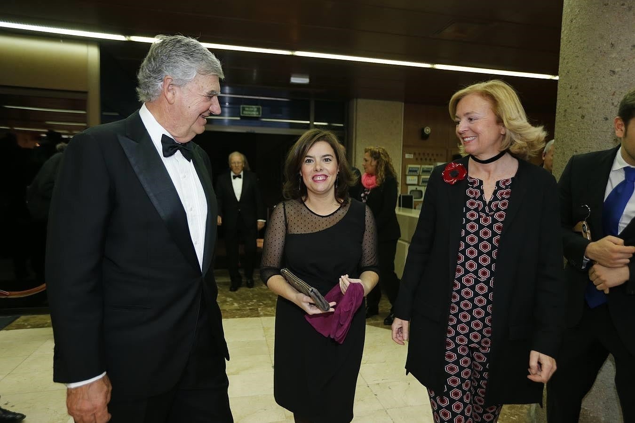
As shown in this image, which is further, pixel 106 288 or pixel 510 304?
pixel 510 304

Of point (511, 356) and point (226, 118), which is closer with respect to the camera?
point (511, 356)

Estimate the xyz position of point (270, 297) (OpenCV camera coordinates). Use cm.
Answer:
(-64, 117, 555)

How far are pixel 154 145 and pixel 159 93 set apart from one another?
0.19 meters

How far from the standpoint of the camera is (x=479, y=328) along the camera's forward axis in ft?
5.26

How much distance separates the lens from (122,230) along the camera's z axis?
129 centimetres

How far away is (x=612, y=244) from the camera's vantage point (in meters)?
1.59

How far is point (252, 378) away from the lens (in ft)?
10.7

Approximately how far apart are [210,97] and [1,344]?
390 centimetres

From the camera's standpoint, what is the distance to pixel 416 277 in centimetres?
175

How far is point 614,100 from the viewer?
2.11m

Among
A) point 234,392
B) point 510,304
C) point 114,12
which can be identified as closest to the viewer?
point 510,304

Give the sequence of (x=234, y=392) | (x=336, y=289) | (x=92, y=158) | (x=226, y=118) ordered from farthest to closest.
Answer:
(x=226, y=118) → (x=234, y=392) → (x=336, y=289) → (x=92, y=158)

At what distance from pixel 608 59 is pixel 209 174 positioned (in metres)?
2.10

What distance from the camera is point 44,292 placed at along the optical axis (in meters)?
4.89

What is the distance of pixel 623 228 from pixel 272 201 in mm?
7429

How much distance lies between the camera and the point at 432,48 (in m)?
5.00

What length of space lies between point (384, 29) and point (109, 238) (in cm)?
401

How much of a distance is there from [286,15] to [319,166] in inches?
108

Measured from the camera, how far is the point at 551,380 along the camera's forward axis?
1.93 m

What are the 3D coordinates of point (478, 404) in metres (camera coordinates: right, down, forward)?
(0.66, 0.79, 1.67)

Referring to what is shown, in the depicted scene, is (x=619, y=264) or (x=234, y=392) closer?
(x=619, y=264)

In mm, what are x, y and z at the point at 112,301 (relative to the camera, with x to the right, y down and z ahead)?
(-657, 287, 1307)
